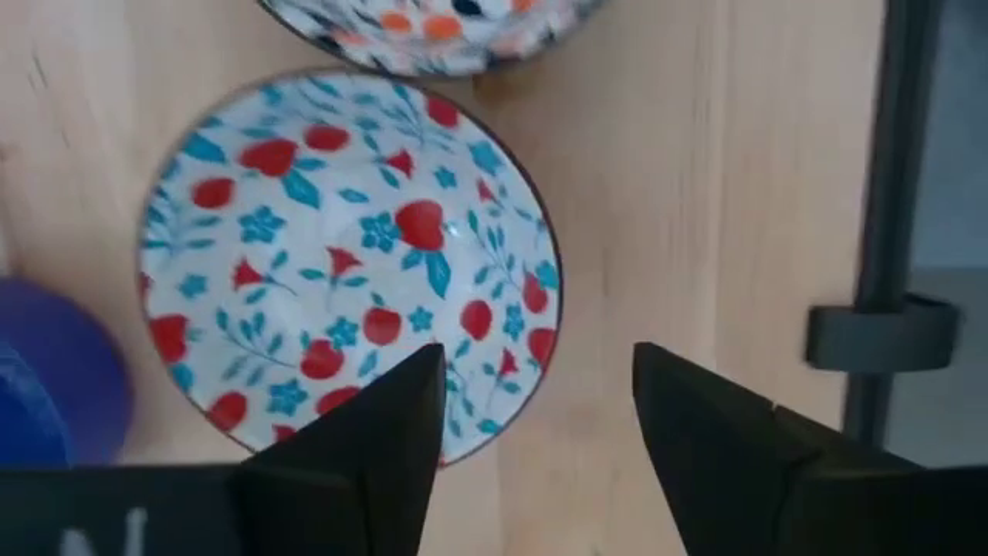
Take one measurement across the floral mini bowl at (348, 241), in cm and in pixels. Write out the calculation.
True size ≈ 12.1 cm
Opposite edges: (141, 251), (560, 278)
Apparent size = √((560 - 141)² + (278 - 251)²) = 420 px
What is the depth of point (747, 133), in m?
0.194
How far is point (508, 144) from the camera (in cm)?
19.1
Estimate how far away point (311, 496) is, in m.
0.047
